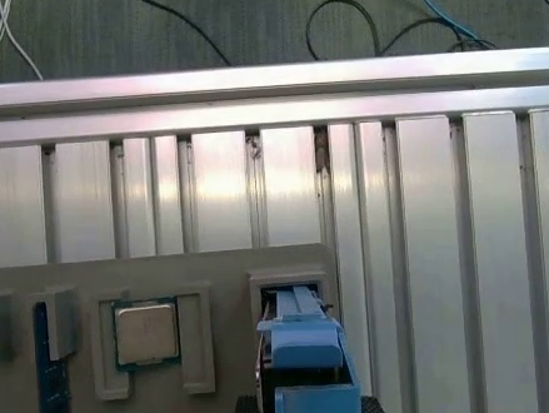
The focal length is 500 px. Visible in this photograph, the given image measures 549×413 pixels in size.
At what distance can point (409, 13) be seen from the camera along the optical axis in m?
1.166

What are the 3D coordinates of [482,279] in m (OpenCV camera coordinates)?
(0.121, 0.043, 0.288)

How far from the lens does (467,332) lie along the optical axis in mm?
286

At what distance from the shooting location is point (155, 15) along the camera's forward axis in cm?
115.4

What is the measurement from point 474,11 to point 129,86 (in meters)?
1.106

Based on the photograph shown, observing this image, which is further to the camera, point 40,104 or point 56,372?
point 40,104

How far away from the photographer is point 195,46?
3.774 feet

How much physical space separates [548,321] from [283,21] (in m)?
1.010

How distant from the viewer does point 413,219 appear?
0.952ft

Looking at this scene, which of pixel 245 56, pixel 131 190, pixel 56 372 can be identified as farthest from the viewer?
pixel 245 56

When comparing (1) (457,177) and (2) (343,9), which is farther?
(2) (343,9)

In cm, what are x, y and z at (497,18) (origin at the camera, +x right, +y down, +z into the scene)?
(52.0, -43.9, 117.1)

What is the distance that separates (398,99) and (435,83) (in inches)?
1.01

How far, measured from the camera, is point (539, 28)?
1174 millimetres

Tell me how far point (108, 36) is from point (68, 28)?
0.313ft

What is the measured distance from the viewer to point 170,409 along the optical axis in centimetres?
26.9

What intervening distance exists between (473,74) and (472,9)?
1.016m

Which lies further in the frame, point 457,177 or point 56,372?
point 457,177

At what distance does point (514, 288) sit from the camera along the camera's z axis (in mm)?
288

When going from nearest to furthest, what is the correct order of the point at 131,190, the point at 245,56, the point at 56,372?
the point at 56,372
the point at 131,190
the point at 245,56

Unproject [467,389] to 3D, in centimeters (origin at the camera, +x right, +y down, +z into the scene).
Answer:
(11.2, 10.6, 28.3)

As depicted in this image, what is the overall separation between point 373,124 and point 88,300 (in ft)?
0.625

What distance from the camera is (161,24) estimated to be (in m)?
1.153
